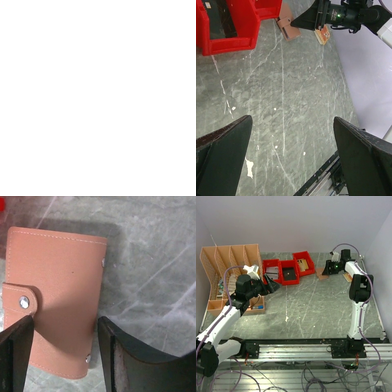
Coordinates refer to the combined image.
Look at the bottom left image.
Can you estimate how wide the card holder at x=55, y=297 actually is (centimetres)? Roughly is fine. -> 7
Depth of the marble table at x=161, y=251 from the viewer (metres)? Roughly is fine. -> 0.13
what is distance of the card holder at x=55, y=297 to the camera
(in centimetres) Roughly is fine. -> 14
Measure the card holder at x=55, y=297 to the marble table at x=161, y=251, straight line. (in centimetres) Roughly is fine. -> 8
